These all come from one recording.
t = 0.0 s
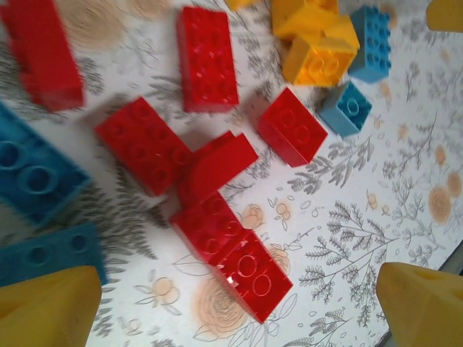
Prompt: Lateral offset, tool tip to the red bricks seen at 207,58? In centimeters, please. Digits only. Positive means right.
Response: -1.9

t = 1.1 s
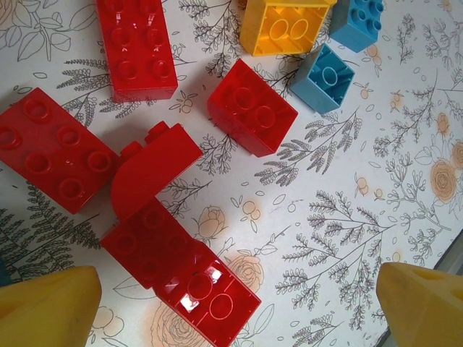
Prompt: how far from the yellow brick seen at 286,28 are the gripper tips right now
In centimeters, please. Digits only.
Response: 15.0

